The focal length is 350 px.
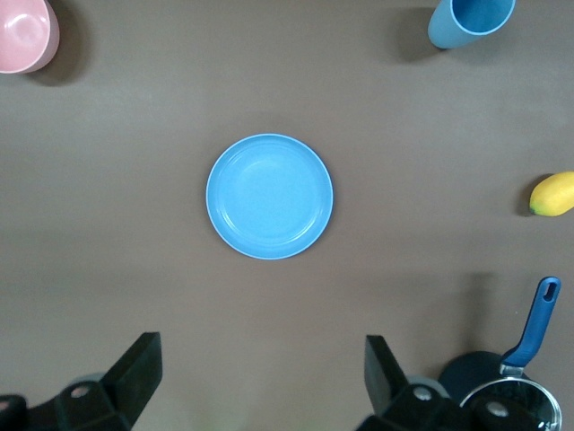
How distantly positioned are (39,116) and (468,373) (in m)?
0.813

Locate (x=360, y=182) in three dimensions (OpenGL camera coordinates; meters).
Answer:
(0.115, 0.056, -0.565)

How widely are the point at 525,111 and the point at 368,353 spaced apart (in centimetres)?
57.4

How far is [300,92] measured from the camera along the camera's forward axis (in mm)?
540

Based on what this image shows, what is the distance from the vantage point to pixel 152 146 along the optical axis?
21.87 inches

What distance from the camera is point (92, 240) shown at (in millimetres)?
583

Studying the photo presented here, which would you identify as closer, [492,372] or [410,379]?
[492,372]

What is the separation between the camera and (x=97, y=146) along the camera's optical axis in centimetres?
55.5

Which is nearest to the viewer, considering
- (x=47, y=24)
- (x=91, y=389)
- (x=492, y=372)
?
(x=91, y=389)

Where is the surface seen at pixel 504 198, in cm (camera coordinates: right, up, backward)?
(35.5, 3.0, -56.9)

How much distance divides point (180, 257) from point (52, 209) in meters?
0.226

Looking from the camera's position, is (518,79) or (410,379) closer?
(518,79)

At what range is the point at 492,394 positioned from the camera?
55.7 cm

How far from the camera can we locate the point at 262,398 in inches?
25.05

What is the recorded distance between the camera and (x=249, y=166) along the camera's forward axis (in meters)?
0.554

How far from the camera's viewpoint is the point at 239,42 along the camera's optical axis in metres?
0.527

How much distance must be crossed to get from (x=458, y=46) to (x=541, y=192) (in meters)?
0.260

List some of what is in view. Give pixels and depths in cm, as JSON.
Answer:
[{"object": "blue plate", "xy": [269, 195], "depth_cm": 56.3}]
